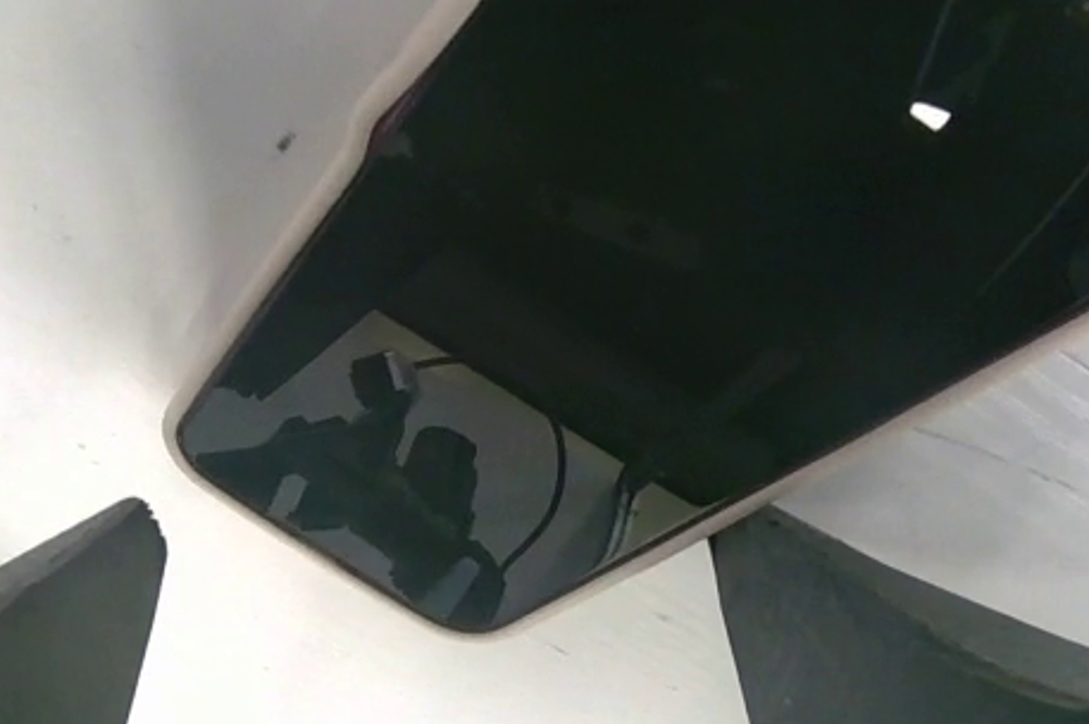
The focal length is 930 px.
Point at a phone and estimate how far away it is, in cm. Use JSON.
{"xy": [813, 113], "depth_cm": 9.4}
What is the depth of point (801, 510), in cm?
14.3
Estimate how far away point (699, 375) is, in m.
0.120
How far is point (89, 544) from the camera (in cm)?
12.0
